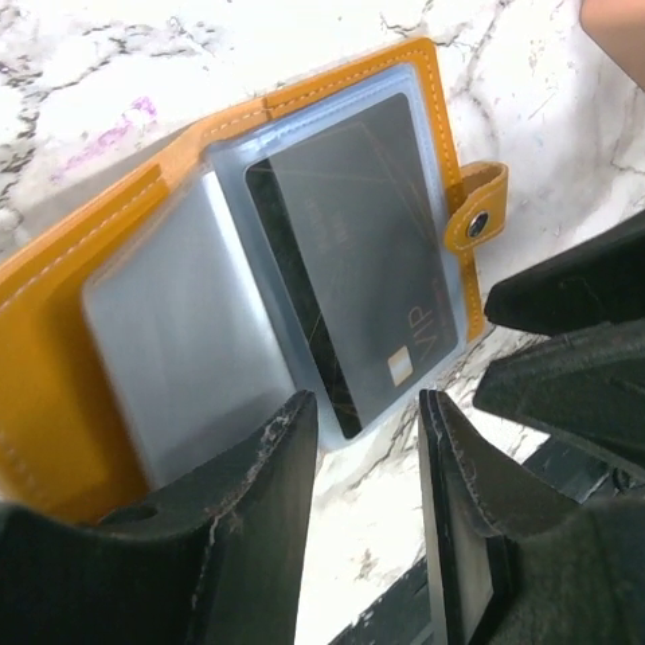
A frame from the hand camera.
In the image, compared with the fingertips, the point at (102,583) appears lower.
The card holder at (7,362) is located 8 cm from the end effector's fingertips.
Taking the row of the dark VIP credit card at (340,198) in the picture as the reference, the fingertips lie below it.
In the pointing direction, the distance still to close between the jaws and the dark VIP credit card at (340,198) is 4 cm.
